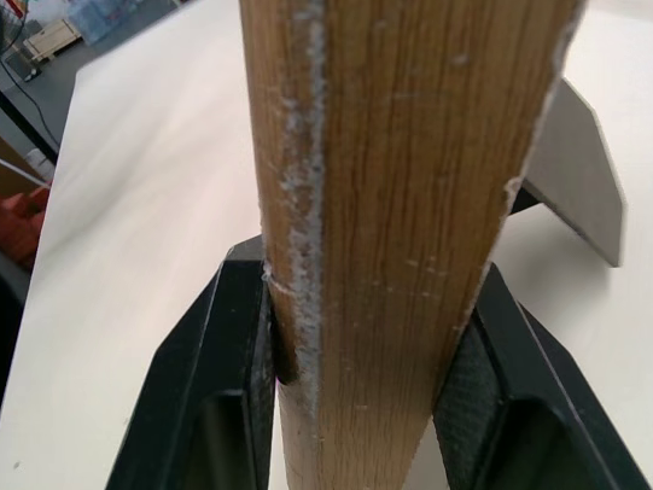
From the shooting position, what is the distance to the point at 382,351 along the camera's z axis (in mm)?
65

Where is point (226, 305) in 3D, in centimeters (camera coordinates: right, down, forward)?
(-1.4, 0.9, 6.8)

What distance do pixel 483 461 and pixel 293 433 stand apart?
3.5cm

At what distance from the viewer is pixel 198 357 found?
60 mm

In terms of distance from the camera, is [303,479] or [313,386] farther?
[303,479]

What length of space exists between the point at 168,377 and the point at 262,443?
0.02 m

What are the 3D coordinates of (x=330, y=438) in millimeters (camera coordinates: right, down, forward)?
(1, 32, 80)

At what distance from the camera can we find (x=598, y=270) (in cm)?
15.3

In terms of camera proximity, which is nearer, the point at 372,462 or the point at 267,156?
the point at 267,156

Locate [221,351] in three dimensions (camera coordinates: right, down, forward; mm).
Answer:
(-13, 14, 61)

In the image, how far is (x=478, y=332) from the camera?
0.216 ft

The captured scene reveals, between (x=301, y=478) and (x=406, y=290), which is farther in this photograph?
(x=301, y=478)

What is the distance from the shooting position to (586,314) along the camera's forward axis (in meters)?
0.15

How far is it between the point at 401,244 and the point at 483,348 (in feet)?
0.07

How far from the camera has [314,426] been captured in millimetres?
78

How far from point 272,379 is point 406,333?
0.02m

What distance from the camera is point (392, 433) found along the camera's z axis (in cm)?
7.9

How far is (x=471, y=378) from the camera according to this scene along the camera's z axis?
0.07 metres

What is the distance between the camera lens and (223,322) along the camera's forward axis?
6.5 cm

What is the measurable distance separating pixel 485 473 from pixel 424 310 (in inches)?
0.96
